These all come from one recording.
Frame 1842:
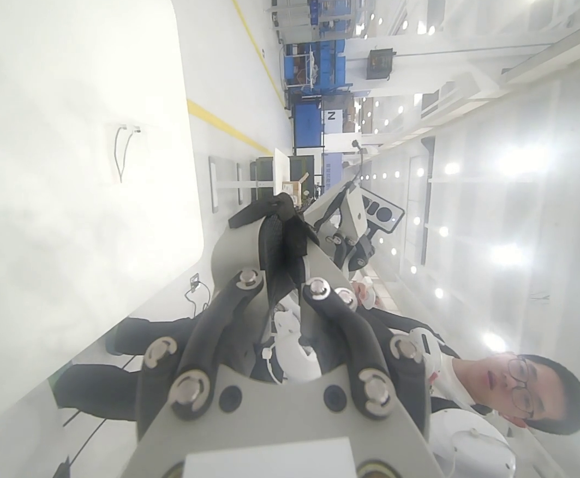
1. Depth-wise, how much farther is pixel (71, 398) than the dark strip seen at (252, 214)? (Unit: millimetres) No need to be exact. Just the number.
747
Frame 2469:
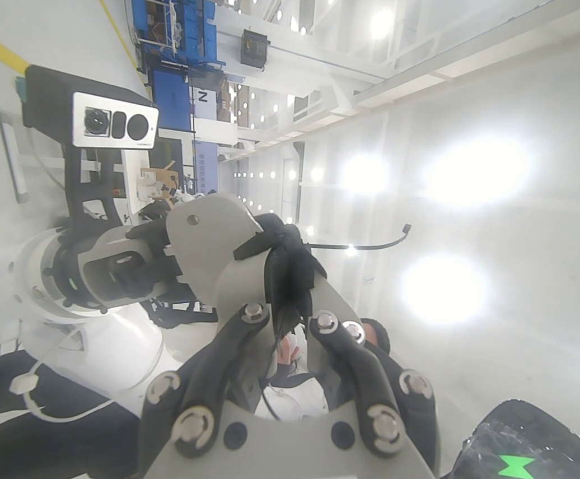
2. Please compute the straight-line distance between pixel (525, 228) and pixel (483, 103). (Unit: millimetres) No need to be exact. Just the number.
1250
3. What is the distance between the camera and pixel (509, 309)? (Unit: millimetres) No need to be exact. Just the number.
2176
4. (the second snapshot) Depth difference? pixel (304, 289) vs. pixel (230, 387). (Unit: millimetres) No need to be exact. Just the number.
49
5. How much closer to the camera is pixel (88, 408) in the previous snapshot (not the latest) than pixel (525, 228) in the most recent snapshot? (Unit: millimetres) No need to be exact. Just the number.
1267
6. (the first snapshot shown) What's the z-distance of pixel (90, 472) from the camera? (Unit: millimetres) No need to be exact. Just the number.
1078
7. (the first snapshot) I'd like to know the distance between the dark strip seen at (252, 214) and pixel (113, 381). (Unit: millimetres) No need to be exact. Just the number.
1098
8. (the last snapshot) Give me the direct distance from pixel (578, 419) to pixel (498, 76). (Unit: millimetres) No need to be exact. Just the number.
2851
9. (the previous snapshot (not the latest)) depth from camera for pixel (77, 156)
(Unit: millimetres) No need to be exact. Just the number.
311
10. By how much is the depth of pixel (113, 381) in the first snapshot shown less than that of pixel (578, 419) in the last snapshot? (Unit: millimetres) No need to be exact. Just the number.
829
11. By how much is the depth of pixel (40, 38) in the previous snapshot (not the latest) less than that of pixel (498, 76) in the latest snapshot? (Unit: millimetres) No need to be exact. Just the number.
2008
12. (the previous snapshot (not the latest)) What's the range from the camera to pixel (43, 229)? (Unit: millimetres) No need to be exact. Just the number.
277
